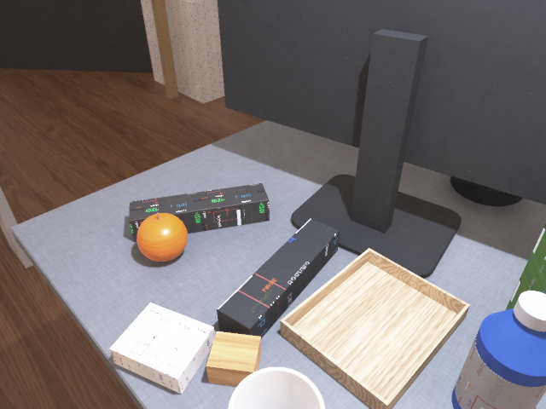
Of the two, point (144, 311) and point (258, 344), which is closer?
point (258, 344)

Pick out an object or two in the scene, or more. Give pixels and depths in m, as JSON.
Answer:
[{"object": "box", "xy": [164, 347], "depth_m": 0.453}, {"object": "block", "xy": [233, 358], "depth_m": 0.440}, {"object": "tray", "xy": [374, 327], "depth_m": 0.501}, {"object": "monitor", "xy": [418, 104], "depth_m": 0.530}]

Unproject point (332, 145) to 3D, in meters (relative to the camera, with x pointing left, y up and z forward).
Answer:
(-0.118, 0.118, 0.864)

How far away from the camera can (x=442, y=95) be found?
1.666 feet

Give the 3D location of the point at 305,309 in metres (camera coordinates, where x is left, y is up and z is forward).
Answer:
(-0.039, -0.125, 0.513)

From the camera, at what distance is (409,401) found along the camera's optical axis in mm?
431

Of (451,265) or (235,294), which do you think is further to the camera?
(451,265)

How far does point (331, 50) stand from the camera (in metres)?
0.564

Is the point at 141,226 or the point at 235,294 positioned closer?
the point at 235,294

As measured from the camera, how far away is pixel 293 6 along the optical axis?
0.565 meters

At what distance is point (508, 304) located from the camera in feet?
1.690

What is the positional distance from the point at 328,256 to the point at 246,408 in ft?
0.867

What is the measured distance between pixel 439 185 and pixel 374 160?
0.228 m

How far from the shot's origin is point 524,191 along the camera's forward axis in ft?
1.661

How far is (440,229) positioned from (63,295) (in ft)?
1.715

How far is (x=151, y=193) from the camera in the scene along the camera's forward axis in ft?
2.400

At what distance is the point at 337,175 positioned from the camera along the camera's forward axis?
75.5 centimetres

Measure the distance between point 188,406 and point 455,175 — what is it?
0.410 metres
